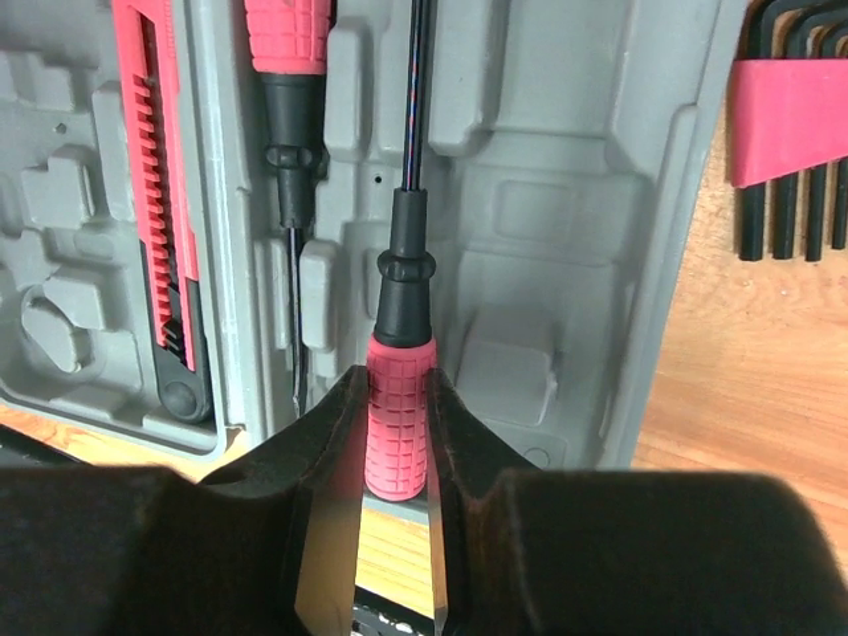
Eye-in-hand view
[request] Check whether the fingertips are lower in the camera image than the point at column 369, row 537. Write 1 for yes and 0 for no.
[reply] 0
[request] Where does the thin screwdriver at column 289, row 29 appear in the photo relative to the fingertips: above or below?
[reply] above
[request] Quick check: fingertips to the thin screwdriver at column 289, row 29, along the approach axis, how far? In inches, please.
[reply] 2.2 inches
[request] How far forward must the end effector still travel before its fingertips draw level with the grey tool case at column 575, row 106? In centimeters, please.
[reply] 4.0 centimeters
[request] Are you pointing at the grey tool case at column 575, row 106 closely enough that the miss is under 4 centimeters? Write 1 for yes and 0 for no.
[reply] 0
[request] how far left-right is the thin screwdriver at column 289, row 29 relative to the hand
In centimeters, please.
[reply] 2.6 centimeters left
